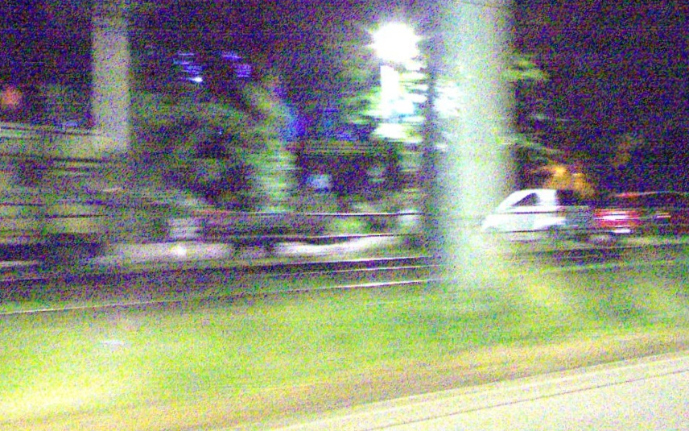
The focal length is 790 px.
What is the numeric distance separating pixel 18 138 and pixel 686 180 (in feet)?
108

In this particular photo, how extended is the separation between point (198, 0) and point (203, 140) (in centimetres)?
544

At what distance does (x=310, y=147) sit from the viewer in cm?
3625

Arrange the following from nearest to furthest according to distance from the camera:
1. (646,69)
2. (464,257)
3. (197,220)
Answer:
(464,257) → (197,220) → (646,69)

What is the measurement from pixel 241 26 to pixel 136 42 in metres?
5.46

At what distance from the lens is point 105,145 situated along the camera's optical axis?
14.1 m

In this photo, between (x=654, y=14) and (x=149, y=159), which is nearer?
(x=149, y=159)

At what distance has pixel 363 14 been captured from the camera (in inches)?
723

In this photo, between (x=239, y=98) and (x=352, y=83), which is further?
(x=352, y=83)

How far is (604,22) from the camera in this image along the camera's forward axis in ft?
109

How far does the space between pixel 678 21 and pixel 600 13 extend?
3.00 m

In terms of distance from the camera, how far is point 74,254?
1407 cm

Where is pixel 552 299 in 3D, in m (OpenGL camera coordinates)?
(1.83, -0.71, -7.36)

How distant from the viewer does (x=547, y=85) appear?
35939 mm

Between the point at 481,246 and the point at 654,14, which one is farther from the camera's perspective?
the point at 654,14

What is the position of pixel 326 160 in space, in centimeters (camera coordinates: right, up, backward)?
(-109, 287, -4311)

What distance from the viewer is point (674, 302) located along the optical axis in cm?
810

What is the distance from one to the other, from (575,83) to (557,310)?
101 ft

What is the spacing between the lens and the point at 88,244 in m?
13.4

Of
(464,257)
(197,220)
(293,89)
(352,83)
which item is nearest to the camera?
(464,257)

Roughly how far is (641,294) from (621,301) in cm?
19

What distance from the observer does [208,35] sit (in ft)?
91.6

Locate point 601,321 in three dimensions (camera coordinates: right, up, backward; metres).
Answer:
(2.22, -0.88, -7.26)
